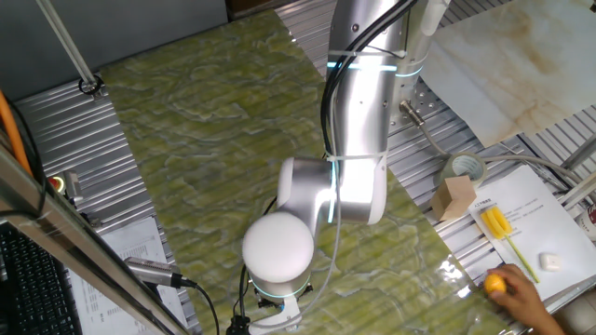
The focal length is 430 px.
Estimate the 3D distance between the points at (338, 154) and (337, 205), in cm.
7.4
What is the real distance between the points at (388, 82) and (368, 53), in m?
0.054
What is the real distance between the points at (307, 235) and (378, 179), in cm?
15.2
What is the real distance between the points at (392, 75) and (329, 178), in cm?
17.3
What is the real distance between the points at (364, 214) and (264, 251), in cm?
18.0
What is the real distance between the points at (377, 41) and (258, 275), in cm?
34.7
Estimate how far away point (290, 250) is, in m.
0.533
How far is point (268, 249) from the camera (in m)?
0.533
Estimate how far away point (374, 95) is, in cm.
59.7
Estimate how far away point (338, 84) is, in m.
0.603
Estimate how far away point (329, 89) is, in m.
0.621
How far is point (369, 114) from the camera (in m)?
0.603
